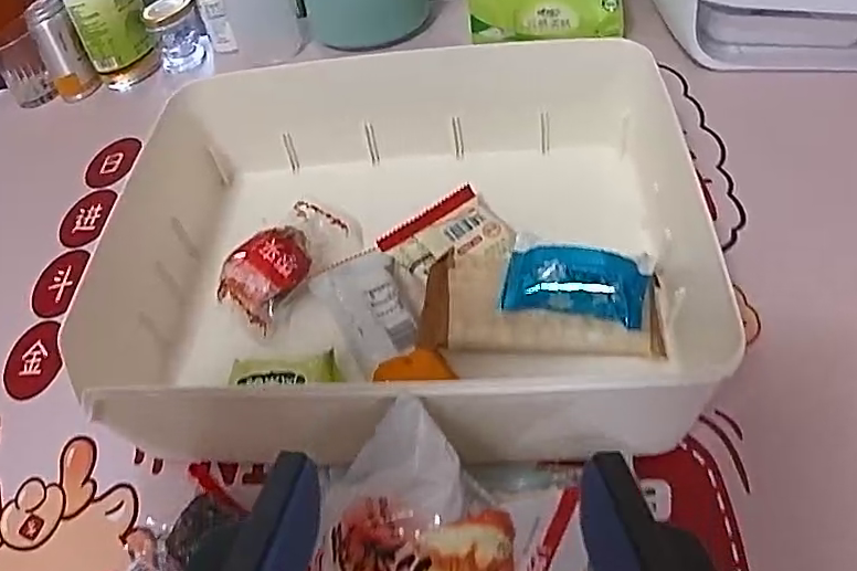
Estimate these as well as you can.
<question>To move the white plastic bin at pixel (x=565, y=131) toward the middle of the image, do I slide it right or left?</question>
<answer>left</answer>
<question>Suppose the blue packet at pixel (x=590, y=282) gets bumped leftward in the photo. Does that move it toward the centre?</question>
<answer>yes</answer>
